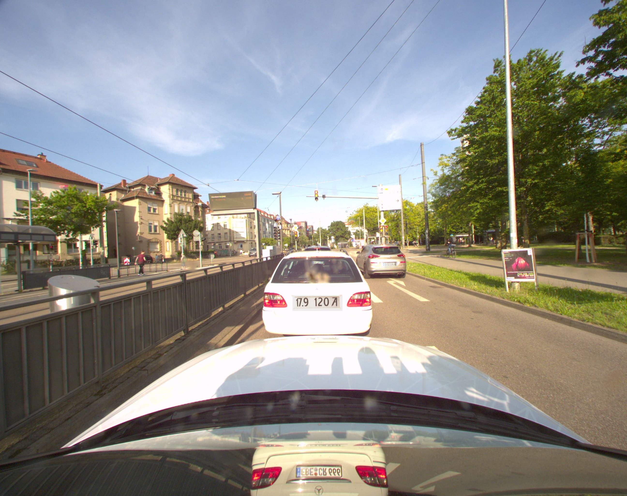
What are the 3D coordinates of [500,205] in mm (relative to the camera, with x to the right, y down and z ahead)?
(13278, -2933, 17025)

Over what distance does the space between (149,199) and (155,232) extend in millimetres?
6422

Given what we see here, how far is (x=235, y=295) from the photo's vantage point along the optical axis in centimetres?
584

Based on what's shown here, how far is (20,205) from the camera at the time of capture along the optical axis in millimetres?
31253

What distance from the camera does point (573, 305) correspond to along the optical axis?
16.1ft

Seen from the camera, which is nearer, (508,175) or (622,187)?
(508,175)

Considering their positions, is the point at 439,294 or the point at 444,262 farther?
the point at 444,262

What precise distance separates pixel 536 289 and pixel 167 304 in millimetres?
8421

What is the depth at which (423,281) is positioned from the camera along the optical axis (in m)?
9.79

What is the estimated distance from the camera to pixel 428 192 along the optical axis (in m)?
25.0

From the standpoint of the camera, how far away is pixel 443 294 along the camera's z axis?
7158 millimetres

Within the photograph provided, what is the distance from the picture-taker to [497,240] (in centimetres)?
2893

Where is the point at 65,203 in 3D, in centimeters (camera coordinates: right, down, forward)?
(-2853, -483, 2650)

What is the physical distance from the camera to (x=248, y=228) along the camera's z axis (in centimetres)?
7683

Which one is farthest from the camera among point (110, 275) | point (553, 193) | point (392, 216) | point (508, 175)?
point (392, 216)

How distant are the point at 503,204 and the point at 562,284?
1246 centimetres

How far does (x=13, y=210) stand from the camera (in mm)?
30518

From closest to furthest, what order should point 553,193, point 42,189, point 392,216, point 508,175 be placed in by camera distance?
1. point 508,175
2. point 553,193
3. point 42,189
4. point 392,216

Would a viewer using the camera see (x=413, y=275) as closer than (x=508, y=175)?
No

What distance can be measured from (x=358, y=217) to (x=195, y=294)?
66669 mm

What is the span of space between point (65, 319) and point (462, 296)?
10.8m

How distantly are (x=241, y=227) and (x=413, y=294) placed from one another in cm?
7335

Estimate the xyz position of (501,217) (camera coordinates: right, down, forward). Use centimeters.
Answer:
(1160, -182, 1485)
